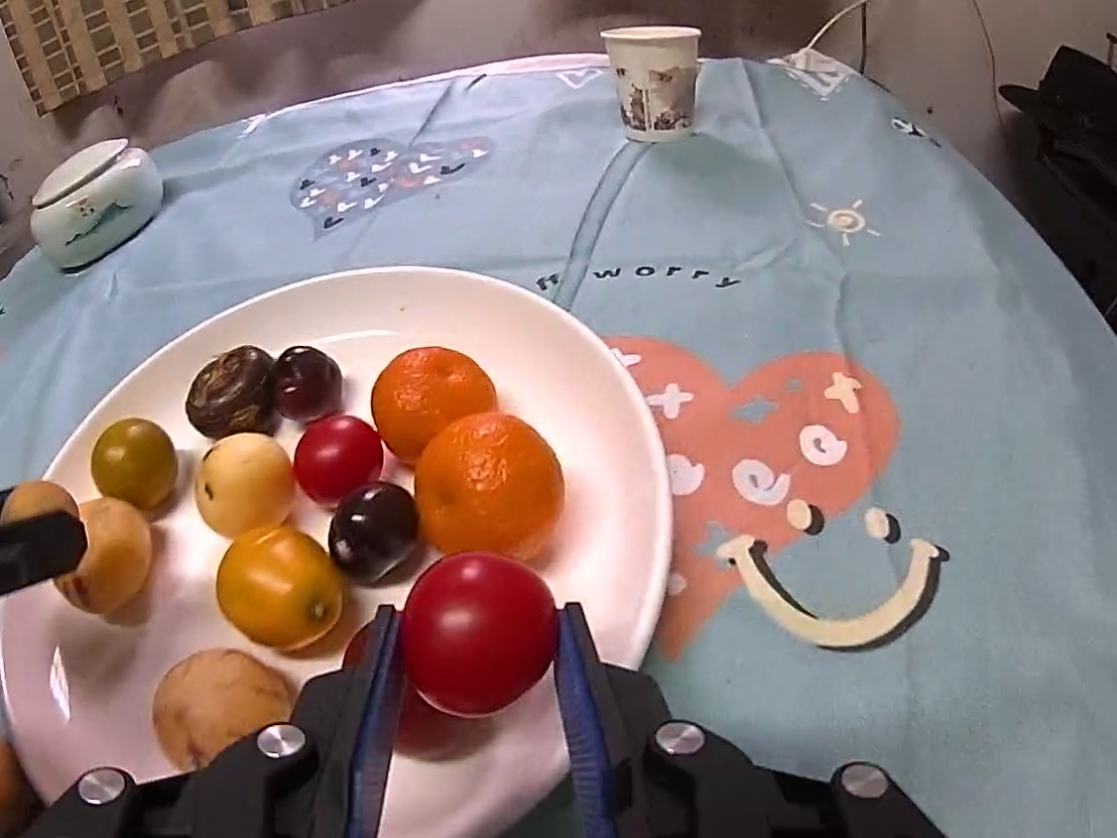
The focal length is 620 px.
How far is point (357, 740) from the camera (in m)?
0.079
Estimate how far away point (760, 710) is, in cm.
15.5
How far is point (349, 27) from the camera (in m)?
0.893
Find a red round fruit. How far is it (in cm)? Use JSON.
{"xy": [479, 632], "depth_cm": 10.7}
